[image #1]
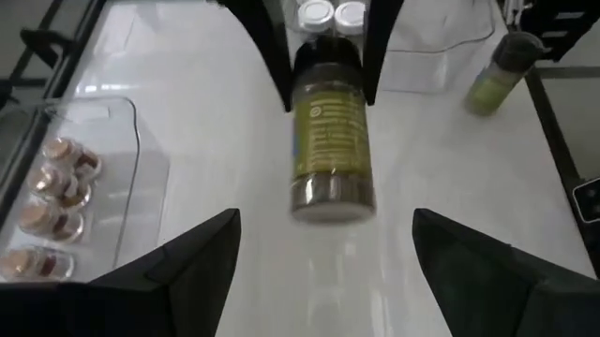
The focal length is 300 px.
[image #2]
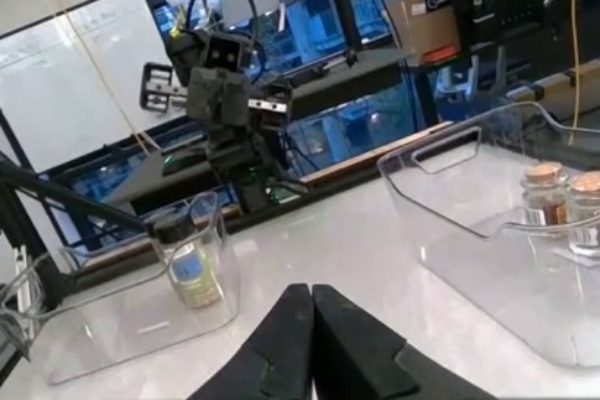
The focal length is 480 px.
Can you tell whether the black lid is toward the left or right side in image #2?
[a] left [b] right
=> a
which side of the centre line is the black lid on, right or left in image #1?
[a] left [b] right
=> b
